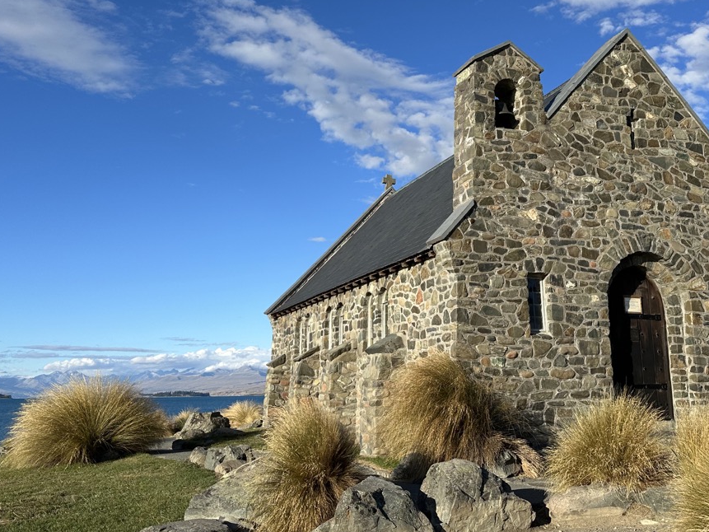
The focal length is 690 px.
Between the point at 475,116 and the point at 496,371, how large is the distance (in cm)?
534

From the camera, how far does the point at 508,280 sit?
14.2 m

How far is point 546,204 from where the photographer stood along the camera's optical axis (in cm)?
1473

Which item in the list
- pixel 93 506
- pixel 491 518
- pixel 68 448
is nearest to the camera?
pixel 491 518

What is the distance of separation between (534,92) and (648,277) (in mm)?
5154

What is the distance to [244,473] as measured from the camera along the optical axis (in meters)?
9.64

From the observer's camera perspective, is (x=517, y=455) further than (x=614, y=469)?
Yes

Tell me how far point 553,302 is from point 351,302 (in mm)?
6478

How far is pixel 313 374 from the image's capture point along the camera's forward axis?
20.7 m

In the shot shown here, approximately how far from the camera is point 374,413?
1445 centimetres

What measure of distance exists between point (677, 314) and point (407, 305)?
6.32 m

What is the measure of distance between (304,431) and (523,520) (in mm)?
2931

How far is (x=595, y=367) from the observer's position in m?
14.6

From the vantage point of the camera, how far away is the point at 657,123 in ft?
53.0

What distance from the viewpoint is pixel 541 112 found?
1501 cm

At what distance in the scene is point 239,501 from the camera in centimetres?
921

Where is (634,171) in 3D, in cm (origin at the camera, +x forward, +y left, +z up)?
(1567, -652, 219)

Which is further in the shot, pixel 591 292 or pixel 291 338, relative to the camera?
pixel 291 338

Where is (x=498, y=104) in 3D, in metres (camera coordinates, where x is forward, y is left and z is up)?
(15.23, -3.24, 3.63)

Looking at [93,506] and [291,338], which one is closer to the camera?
[93,506]

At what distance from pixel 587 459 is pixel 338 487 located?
341 cm

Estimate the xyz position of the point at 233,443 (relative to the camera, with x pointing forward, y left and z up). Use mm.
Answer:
(17602, 2945, -4338)

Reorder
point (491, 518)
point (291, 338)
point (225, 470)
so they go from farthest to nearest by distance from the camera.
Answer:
1. point (291, 338)
2. point (225, 470)
3. point (491, 518)
